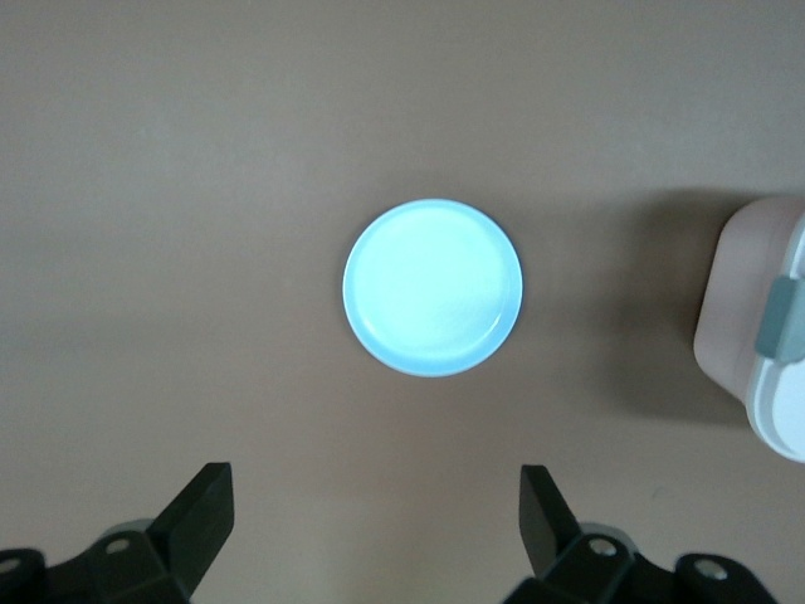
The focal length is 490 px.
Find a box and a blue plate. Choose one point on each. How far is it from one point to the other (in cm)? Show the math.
Box: pixel (754, 315), depth ≈ 41.6 cm
Blue plate: pixel (432, 288), depth ≈ 51.8 cm
Offset across the image ≈ 27.3 cm
Depth offset = 51.8 - 41.6 = 10.2 cm
Total distance = sqrt(offset across the image^2 + depth offset^2) = sqrt(27.3^2 + 10.2^2) = 29.1 cm
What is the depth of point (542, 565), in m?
0.124
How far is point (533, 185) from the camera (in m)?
0.496
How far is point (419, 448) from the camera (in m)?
0.570
